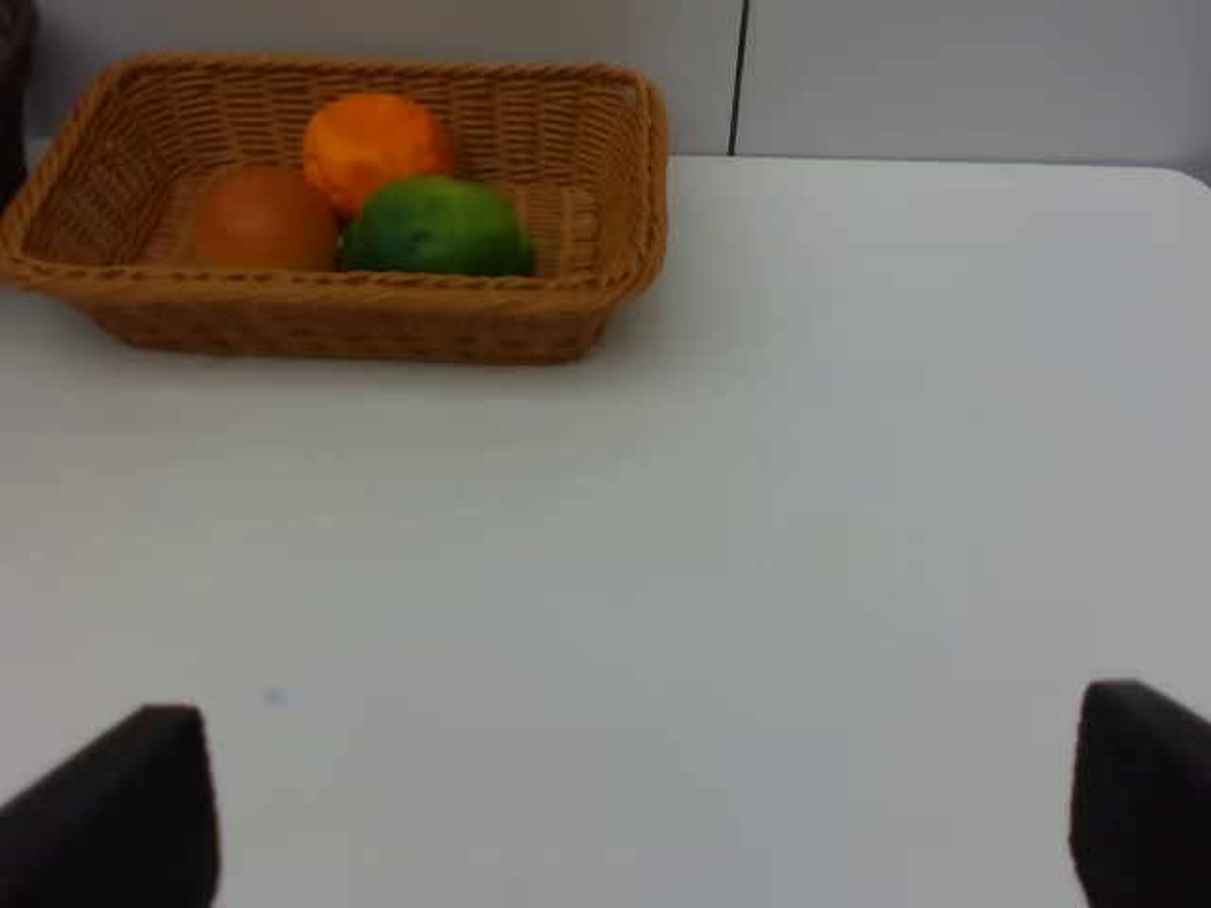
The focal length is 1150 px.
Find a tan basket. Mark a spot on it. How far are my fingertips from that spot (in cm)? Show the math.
Where the fingertips would meet: at (633, 744), depth ~ 12.0 cm
Tan basket: at (570, 248), depth ~ 61.0 cm
Forward = object depth - fingertip depth = 61.0 - 12.0 = 49.0 cm
Right of the fingertips ~ -2.3 cm
Down from the fingertips ~ -14.1 cm
Straight-line distance = sqrt(forward**2 + right**2 + down**2) = sqrt(49.0**2 + (-2.3)**2 + (-14.1)**2) = 51.0 cm
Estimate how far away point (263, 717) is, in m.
0.43
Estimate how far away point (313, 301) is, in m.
0.49
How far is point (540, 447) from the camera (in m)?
0.52
